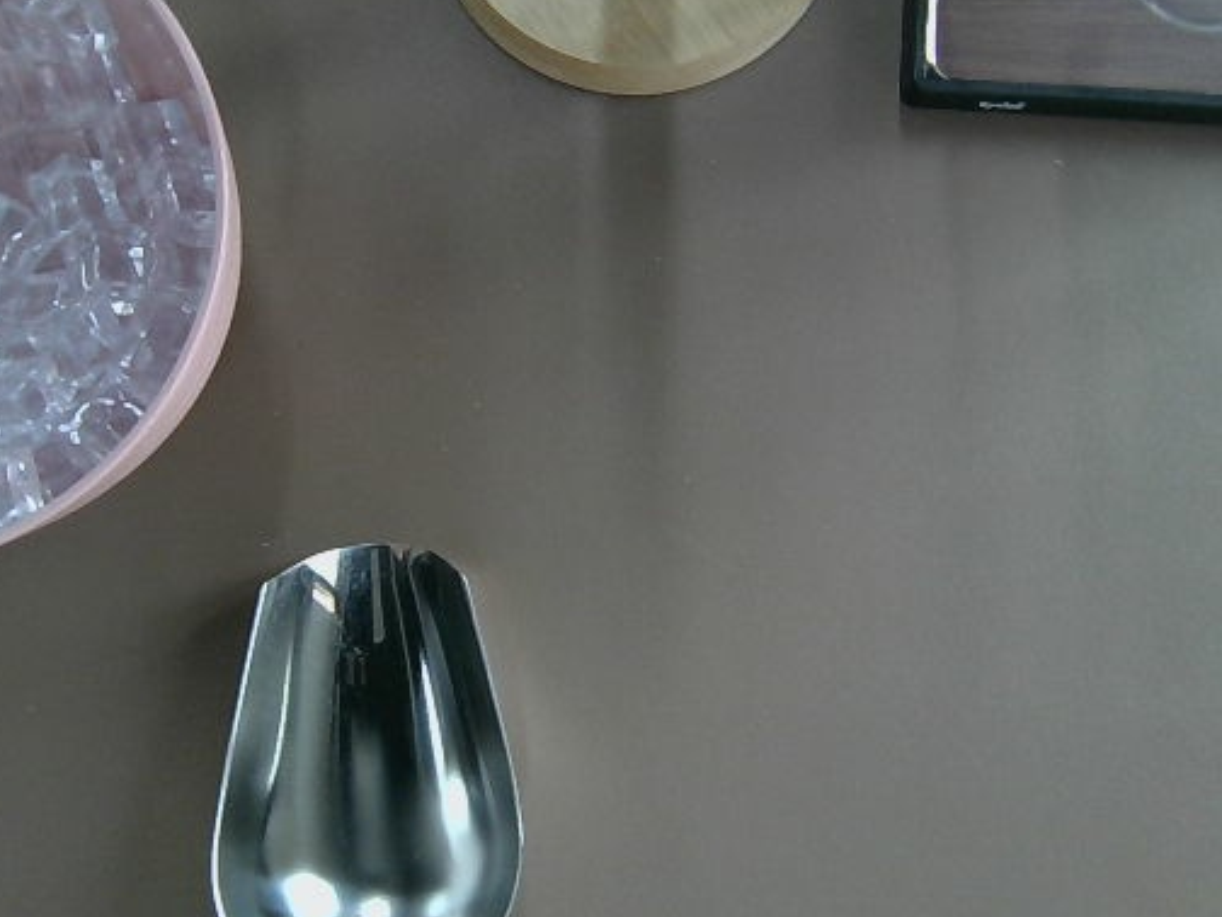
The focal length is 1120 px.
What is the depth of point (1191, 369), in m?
0.40
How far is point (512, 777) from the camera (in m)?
0.36
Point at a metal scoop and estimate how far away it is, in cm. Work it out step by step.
Location: (367, 823)
Opposite edges: (225, 777), (520, 819)
Size in pixels = sqrt((520 - 225)^2 + (819 - 777)^2) = 298 px
True size ≈ 9.5 cm
Depth = focal length * true size / size in pixels = 1120 * 9.5 / 298 = 35.7 cm
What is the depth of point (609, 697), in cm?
39.1
